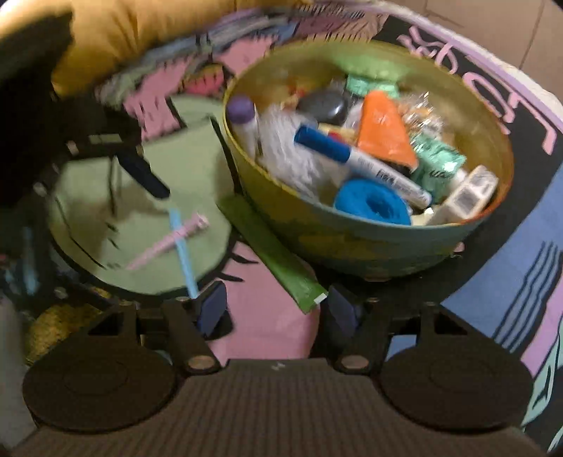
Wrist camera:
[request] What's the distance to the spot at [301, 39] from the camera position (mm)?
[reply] 415 millimeters
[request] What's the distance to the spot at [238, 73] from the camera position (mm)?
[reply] 345 millimeters
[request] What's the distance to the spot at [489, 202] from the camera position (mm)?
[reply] 153 millimeters
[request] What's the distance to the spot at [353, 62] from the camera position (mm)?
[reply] 288 millimeters
